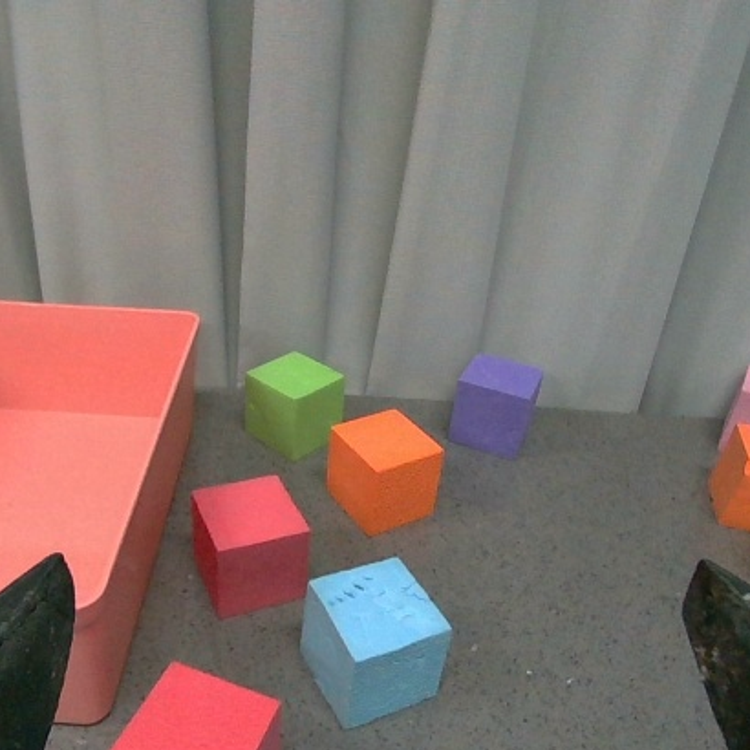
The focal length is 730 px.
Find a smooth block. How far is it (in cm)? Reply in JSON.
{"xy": [374, 644], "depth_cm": 37.6}
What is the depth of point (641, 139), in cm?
56.7
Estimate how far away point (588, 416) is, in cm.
70.7
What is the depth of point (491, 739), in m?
0.400
